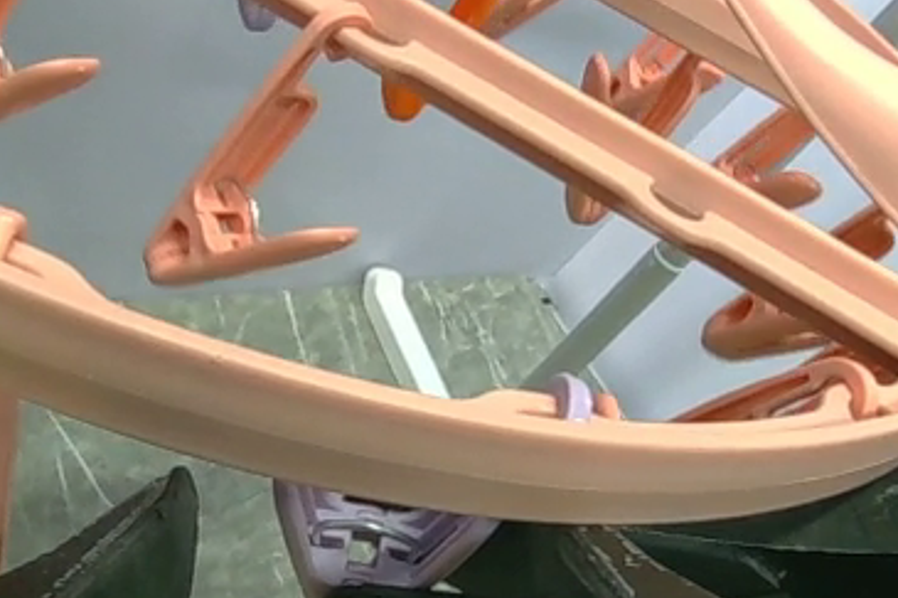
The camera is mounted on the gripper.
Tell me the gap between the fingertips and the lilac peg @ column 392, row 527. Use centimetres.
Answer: ~0.8 centimetres
